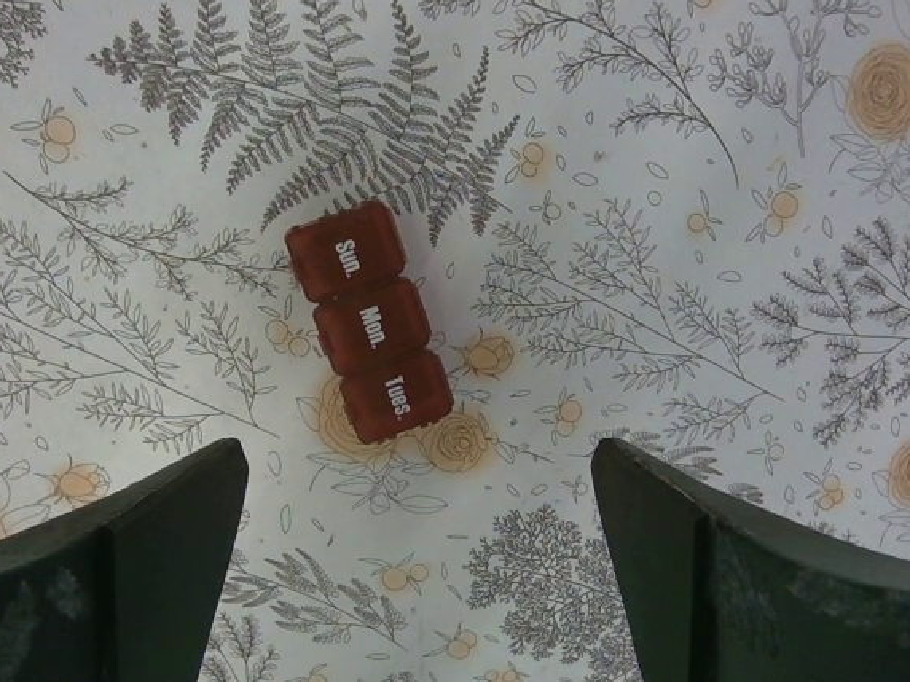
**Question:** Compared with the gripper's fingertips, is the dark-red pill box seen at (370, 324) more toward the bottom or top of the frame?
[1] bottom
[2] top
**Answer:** [2] top

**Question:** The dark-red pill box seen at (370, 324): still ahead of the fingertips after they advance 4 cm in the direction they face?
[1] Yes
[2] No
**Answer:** [1] Yes

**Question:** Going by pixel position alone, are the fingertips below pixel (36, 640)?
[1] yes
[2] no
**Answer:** [2] no

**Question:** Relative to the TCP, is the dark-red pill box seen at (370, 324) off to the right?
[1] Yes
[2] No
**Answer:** [2] No

